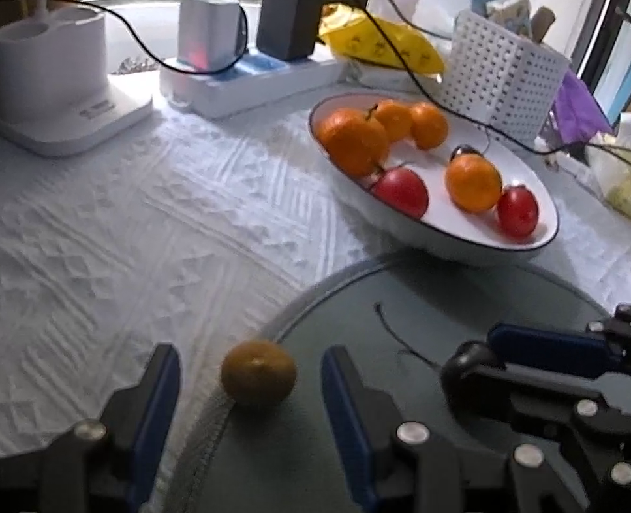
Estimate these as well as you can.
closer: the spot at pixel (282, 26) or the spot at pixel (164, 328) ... the spot at pixel (164, 328)
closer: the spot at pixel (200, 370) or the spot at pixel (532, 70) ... the spot at pixel (200, 370)
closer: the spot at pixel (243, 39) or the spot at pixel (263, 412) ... the spot at pixel (263, 412)
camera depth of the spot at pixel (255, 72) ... 28 cm
